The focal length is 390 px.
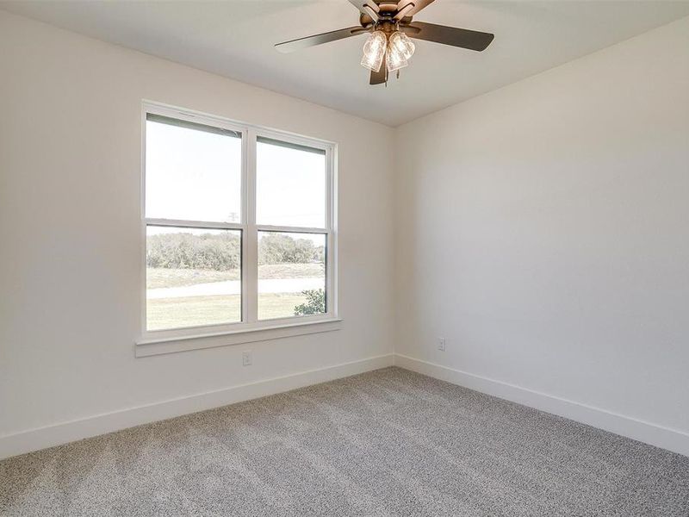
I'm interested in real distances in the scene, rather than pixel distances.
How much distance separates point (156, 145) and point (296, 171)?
1233 millimetres

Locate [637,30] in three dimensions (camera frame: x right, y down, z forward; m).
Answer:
(1.84, -1.43, 2.43)

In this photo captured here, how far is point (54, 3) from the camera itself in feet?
7.29

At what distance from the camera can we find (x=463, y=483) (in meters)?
2.03

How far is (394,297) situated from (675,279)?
96.4 inches

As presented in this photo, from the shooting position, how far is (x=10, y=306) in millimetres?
2308

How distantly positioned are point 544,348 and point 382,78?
231 centimetres

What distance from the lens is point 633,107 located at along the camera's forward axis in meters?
2.53

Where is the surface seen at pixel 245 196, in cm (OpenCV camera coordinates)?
(-84, -53, 331)

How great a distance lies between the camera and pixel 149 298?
2.86m

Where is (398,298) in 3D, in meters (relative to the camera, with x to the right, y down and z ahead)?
(0.59, 0.44, 4.27)

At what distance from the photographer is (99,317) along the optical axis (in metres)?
2.59

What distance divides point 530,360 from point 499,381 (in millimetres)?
349

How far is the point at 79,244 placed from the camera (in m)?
2.52

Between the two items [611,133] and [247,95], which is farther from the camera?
[247,95]

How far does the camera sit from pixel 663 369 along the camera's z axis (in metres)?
2.41

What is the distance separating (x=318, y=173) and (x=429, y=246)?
133cm

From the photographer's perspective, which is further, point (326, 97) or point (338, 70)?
point (326, 97)

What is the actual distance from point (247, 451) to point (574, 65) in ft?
11.3

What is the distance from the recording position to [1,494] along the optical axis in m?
1.93

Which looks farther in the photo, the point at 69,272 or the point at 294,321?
the point at 294,321
